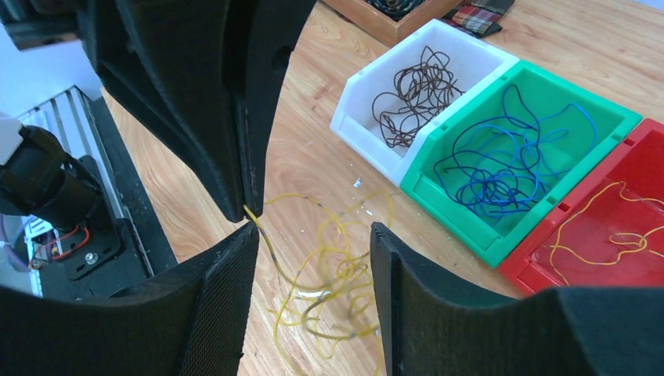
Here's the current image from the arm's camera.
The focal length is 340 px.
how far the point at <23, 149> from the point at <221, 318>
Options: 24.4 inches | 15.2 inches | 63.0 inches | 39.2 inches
15.2 inches
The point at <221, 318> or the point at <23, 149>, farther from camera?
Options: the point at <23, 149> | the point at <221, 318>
the point at <23, 149>
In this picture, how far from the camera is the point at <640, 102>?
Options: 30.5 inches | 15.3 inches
15.3 inches
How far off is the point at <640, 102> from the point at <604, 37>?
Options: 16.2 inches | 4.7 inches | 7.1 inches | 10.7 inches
4.7 inches
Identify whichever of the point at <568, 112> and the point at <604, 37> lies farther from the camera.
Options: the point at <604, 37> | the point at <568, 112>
the point at <604, 37>
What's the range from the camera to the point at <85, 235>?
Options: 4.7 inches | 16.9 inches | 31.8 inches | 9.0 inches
16.9 inches
